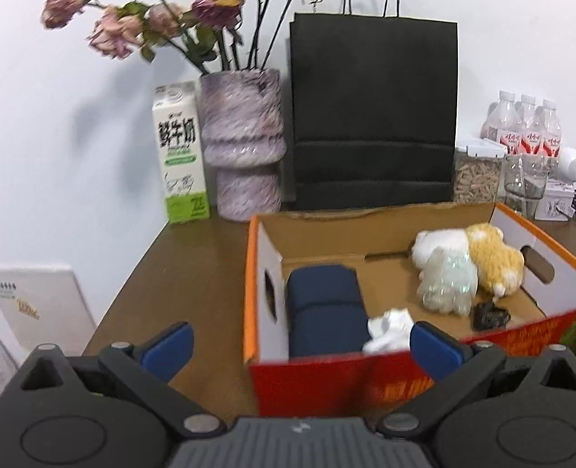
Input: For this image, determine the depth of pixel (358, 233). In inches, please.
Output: 16.2 inches
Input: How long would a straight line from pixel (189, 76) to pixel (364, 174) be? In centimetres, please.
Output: 36.0 centimetres
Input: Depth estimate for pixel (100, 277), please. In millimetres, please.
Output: 751 millimetres
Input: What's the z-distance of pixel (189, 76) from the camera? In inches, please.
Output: 21.9 inches
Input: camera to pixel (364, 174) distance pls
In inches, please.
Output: 20.3 inches
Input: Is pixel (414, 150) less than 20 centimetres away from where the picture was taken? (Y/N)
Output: N
